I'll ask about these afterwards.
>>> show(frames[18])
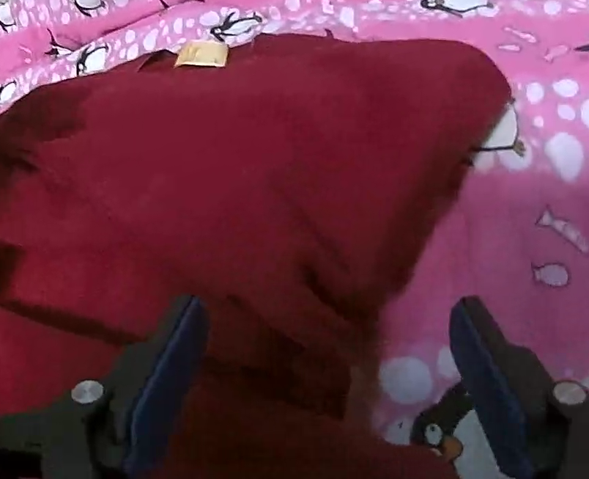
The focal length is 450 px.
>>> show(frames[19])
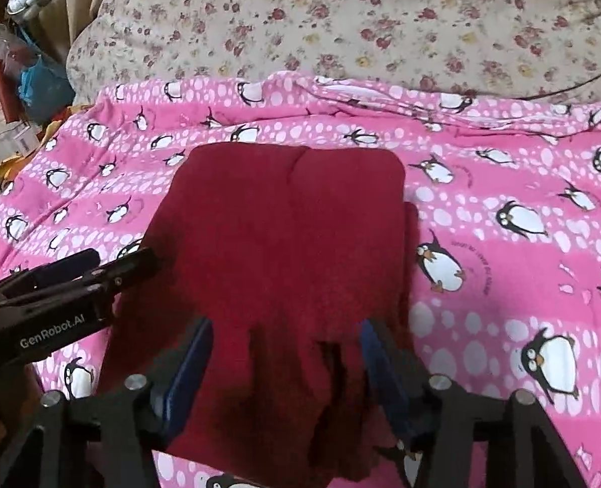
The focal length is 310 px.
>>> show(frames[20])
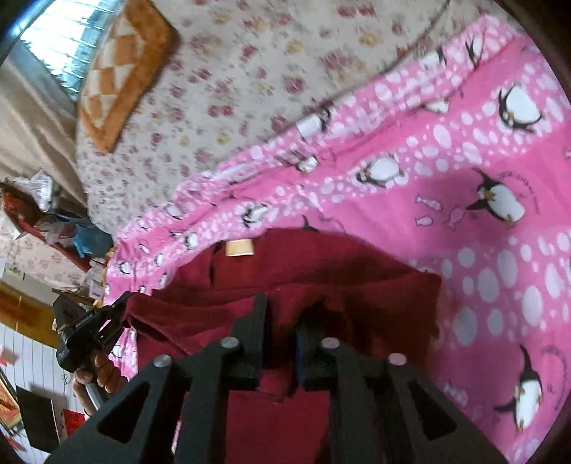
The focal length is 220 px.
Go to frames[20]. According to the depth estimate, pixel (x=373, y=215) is 18 cm from the camera.
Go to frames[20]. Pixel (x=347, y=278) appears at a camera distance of 15 cm.
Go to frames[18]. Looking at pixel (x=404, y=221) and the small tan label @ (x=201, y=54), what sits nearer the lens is pixel (x=404, y=221).
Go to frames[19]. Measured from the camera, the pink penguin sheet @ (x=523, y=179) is 28 cm away.
